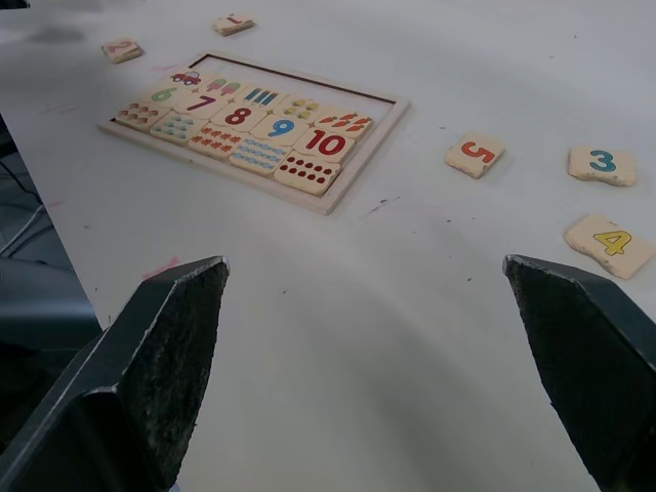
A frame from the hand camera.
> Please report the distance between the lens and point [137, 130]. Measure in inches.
11.3 in.
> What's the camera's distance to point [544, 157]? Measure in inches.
9.9 in.
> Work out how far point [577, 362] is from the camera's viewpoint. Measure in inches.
2.9 in.
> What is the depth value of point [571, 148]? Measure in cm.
25.5 cm.
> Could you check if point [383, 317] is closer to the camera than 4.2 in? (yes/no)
No.
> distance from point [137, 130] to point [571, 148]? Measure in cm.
29.9 cm.
